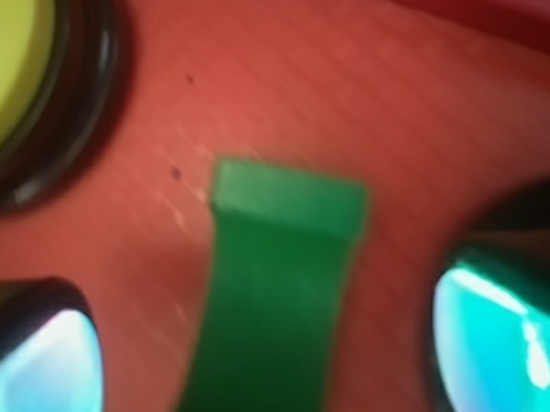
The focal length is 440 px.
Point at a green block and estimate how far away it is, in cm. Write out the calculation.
Location: (270, 309)
Edge pixels: (205, 310), (334, 334)
Span in the image = sqrt((334 - 205)**2 + (334 - 310)**2) = 131 px
True span ~ 2.9 cm
Distance from the camera = focal length * true span / span in the image = 440 * 2.9 / 131 = 9.7 cm
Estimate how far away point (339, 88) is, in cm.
11.6
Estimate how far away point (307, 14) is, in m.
0.120
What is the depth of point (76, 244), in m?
0.117
